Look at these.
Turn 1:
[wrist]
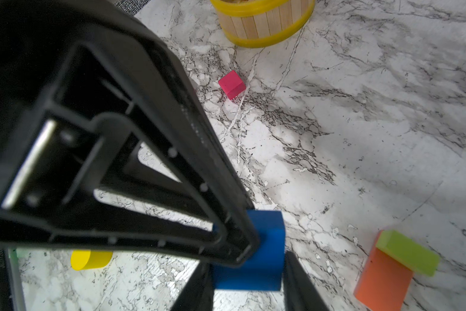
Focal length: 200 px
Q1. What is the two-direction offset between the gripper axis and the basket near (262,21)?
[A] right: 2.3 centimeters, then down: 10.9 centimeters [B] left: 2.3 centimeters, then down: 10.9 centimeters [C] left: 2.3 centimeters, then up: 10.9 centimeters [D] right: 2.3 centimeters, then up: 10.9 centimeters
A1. [D] right: 2.3 centimeters, then up: 10.9 centimeters

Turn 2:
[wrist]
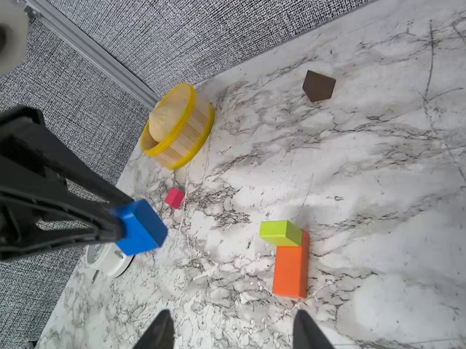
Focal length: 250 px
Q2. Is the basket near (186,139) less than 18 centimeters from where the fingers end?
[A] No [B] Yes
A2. [A] No

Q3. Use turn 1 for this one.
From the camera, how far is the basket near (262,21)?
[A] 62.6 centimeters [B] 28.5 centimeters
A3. [B] 28.5 centimeters

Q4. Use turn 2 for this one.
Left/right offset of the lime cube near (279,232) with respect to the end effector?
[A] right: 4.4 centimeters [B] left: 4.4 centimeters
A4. [A] right: 4.4 centimeters

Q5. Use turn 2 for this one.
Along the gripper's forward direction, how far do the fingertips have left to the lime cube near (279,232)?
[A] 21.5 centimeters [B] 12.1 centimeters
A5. [B] 12.1 centimeters

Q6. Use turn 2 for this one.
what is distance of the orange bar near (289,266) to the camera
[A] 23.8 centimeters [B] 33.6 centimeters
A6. [A] 23.8 centimeters

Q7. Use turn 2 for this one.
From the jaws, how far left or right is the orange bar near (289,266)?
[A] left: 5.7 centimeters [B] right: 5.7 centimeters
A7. [B] right: 5.7 centimeters

